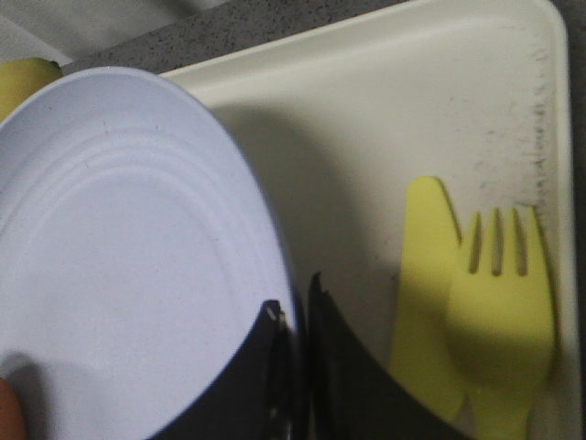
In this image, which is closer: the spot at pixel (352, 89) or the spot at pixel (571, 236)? the spot at pixel (571, 236)
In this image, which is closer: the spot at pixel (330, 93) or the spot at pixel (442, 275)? the spot at pixel (442, 275)
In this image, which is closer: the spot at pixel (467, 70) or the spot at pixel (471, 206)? the spot at pixel (471, 206)
